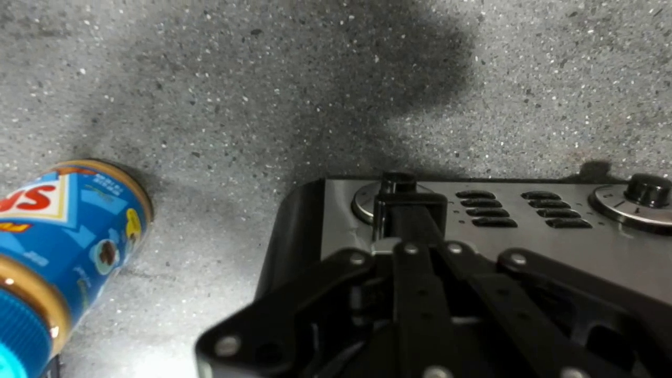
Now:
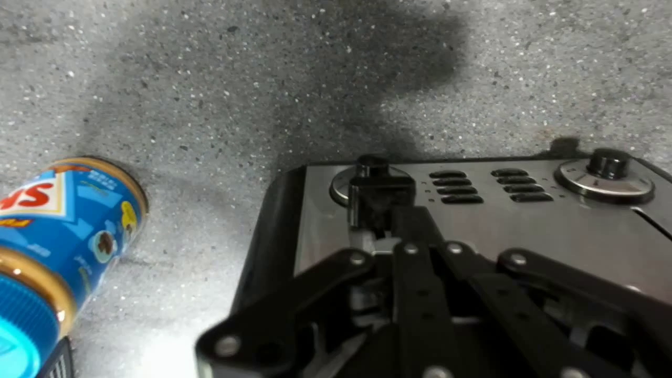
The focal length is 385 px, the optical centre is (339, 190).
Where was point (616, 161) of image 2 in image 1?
[658, 188]
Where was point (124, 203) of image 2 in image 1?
[129, 211]
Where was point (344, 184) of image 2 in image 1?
[368, 200]
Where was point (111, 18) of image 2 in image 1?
[129, 14]
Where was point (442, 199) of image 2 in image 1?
[473, 221]
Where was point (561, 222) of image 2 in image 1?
[604, 251]
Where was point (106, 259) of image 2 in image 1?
[107, 270]
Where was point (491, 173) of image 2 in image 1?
[521, 195]
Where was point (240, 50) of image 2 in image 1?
[263, 54]
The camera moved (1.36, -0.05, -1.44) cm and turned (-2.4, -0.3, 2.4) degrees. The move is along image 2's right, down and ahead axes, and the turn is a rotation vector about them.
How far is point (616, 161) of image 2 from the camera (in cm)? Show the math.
In image 1: (658, 188)
Lens distortion: small
Without the rotation = (658, 188) rotated by (2.4, 0.3, -2.4) degrees = (661, 158)
Parallax in x = 661 - 616 = 45 px
Pixels from centre = 661 - 339 = 322 px
Depth = (focal length * move right - pixels from centre * move ahead) / parallax = (385 * 1.36 - 322 * (-1.44)) / 45 = (523.6 - (-463.68)) / 45 = 987.28 / 45 = 21.9 cm
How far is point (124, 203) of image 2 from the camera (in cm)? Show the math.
In image 1: (129, 211)
Lens distortion: small
Without the rotation = (129, 211) rotated by (2.4, 0.3, -2.4) degrees = (133, 204)
Parallax in x = 133 - 124 = 9 px, too small to triangulate
Depth by eye: about 25.1 cm
